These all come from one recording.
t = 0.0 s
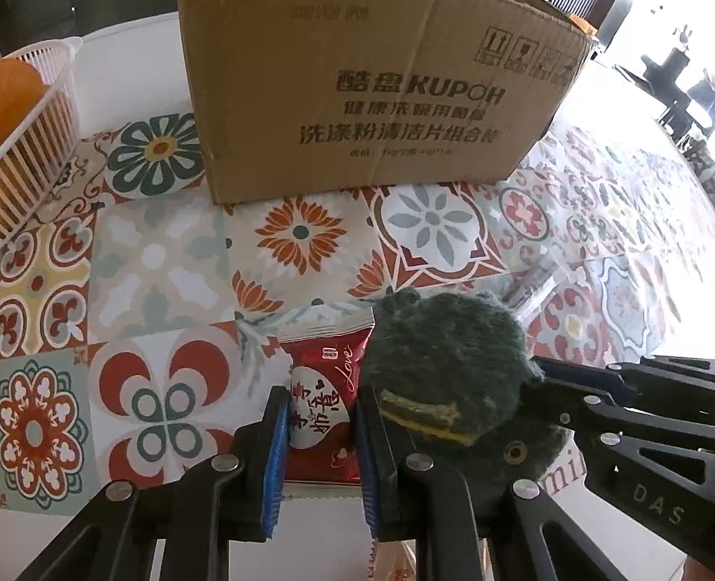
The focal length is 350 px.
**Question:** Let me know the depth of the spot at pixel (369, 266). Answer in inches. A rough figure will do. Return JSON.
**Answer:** {"estimate_in": 8}

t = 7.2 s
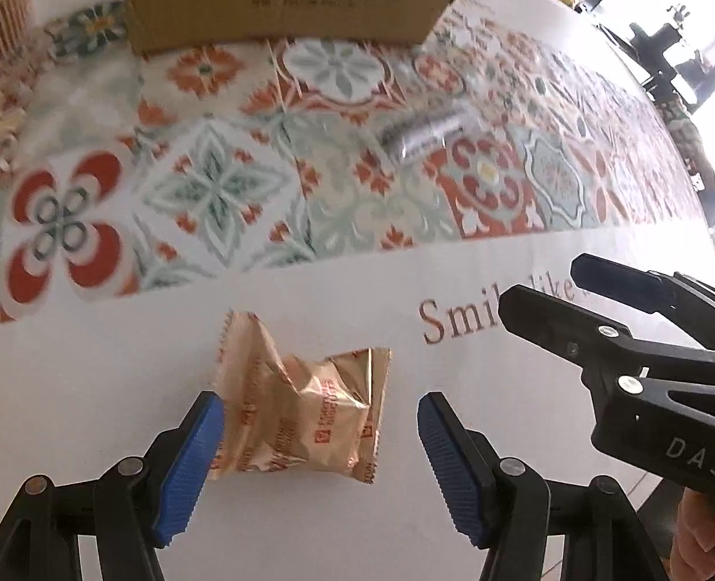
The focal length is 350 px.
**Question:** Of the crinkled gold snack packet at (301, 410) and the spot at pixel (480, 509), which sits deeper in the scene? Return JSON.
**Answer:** {"estimate": "crinkled gold snack packet at (301, 410)"}

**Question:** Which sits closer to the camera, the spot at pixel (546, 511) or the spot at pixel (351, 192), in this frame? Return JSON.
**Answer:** {"estimate": "spot at pixel (546, 511)"}

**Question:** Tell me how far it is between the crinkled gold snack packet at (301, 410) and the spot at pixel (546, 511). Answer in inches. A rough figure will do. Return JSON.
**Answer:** {"estimate_in": 4}

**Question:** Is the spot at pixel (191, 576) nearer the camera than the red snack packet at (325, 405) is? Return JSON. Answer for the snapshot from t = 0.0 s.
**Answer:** {"estimate": true}

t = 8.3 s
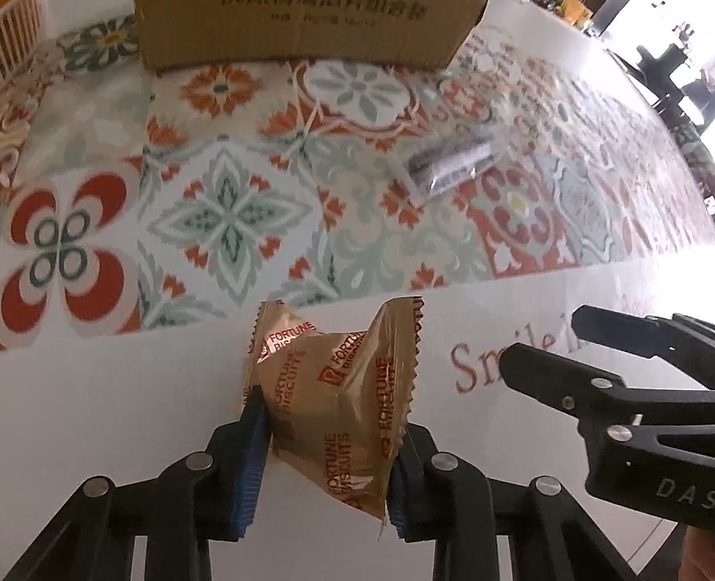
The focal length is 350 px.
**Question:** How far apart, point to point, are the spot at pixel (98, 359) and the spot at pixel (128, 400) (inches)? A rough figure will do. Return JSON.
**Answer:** {"estimate_in": 1}

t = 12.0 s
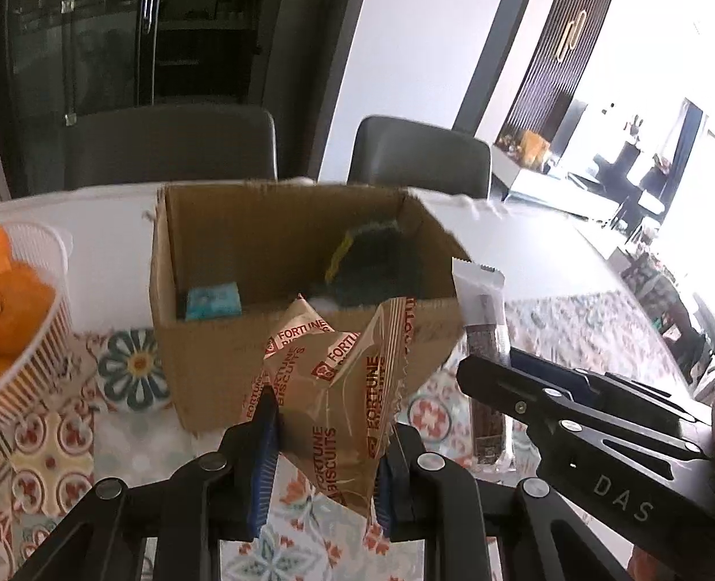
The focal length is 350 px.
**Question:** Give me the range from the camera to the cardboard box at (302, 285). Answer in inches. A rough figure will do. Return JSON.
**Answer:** {"estimate_in": 15}

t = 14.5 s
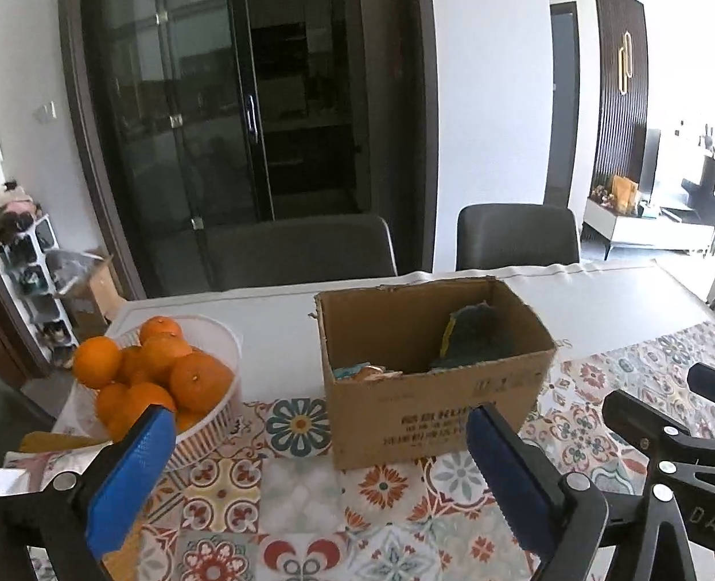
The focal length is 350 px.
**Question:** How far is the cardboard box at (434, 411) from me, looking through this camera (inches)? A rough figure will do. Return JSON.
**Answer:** {"estimate_in": 13}

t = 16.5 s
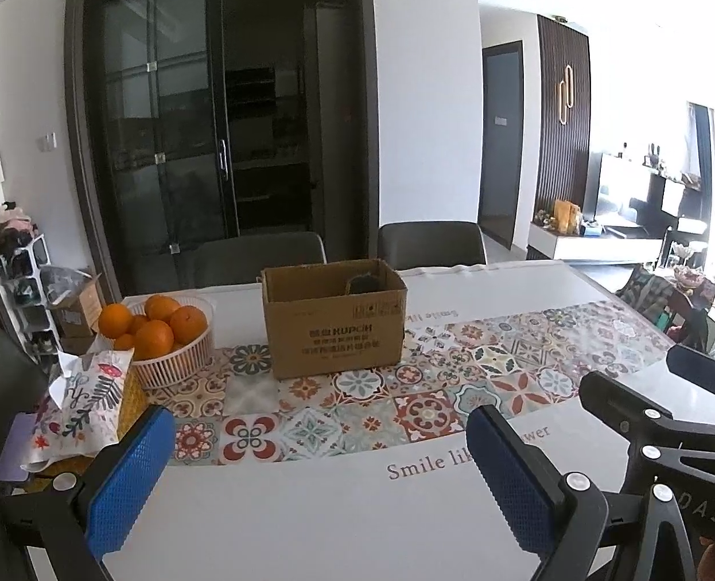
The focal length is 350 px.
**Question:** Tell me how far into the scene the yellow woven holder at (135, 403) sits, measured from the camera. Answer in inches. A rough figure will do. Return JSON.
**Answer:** {"estimate_in": 18}

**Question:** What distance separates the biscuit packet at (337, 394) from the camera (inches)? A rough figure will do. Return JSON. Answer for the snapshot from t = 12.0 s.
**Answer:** {"estimate_in": 4}

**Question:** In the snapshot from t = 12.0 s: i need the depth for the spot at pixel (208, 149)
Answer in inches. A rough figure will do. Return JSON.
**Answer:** {"estimate_in": 20}

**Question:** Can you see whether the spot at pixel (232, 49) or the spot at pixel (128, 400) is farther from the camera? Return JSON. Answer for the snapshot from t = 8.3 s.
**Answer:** {"estimate": "spot at pixel (232, 49)"}

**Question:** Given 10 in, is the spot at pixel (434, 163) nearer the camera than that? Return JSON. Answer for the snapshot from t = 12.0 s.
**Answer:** {"estimate": false}

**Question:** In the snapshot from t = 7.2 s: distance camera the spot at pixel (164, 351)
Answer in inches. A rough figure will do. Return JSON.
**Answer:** {"estimate_in": 6}

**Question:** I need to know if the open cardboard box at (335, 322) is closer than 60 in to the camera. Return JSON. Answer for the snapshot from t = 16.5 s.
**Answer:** {"estimate": true}

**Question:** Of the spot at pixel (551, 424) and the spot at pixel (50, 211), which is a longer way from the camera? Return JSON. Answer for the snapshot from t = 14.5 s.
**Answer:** {"estimate": "spot at pixel (50, 211)"}

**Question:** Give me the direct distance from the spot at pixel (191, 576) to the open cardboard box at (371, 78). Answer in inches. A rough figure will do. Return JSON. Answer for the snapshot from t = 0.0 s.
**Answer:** {"estimate_in": 7}

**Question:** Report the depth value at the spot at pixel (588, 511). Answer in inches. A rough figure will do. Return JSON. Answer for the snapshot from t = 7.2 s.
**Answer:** {"estimate_in": 2}

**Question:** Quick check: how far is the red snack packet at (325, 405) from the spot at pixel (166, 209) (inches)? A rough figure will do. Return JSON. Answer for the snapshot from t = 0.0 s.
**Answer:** {"estimate_in": 7}

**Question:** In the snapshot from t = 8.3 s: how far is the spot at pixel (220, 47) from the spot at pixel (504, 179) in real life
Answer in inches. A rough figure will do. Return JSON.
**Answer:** {"estimate_in": 8}

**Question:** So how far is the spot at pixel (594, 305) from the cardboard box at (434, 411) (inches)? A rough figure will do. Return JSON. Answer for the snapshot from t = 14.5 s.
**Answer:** {"estimate_in": 21}

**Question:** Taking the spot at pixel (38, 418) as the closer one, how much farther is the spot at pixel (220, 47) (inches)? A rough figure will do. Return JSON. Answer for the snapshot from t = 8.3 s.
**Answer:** {"estimate_in": 3}

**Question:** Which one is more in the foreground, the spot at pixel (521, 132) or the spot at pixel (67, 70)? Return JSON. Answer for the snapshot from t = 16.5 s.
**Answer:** {"estimate": "spot at pixel (67, 70)"}

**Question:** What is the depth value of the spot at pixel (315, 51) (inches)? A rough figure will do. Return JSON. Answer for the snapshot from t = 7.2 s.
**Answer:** {"estimate_in": 9}

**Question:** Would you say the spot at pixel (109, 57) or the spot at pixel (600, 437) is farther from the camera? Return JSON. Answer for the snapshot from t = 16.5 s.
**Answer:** {"estimate": "spot at pixel (109, 57)"}

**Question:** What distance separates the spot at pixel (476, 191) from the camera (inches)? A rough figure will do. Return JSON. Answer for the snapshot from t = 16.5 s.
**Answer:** {"estimate_in": 73}

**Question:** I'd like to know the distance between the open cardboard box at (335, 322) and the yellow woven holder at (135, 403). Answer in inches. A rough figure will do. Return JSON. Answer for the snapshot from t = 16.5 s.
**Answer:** {"estimate_in": 14}

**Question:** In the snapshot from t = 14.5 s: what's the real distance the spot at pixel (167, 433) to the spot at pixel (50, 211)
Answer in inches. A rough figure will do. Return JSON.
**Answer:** {"estimate_in": 74}

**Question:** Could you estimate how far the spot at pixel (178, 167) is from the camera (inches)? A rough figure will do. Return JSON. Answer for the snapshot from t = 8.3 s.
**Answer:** {"estimate_in": 6}

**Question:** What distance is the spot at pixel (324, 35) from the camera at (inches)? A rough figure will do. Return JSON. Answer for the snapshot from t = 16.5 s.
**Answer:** {"estimate_in": 60}

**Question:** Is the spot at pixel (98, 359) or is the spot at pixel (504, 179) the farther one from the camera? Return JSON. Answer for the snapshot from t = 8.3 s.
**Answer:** {"estimate": "spot at pixel (504, 179)"}

